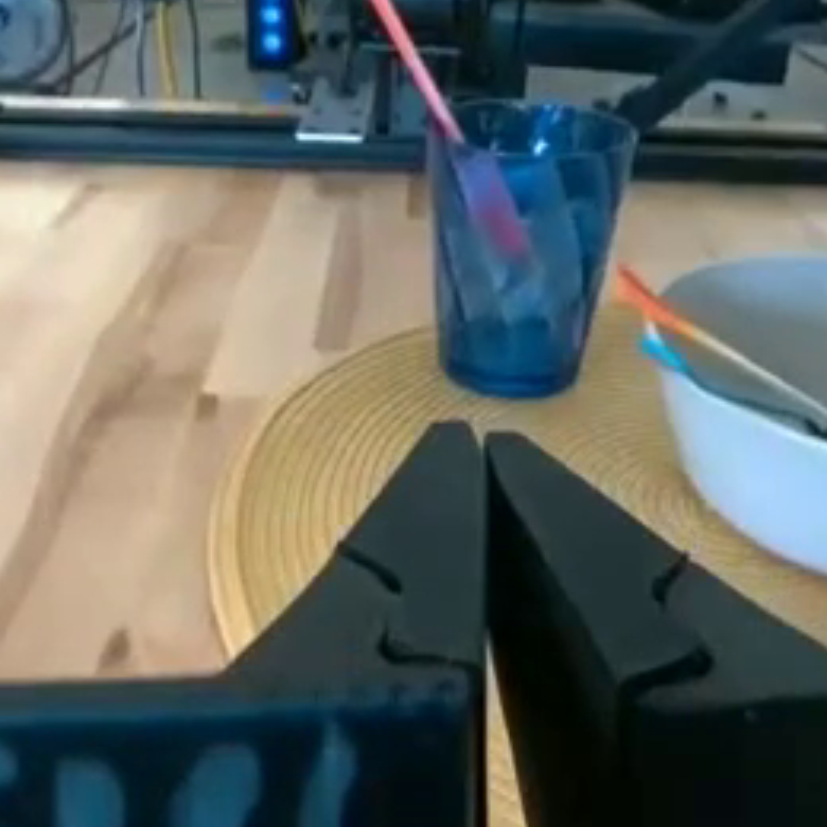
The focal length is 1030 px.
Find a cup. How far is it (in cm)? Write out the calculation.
Location: (520, 300)
Edge pixels: (531, 103), (531, 396)
Size in the image = 396 − 103 = 293 px
Physical size ≈ 11.8 cm
Depth = focal length × physical size ÷ size in the image = 1030 × 11.8 ÷ 293 = 41.5 cm
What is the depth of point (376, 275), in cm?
46.0
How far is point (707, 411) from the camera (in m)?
0.321
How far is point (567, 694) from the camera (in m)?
0.073
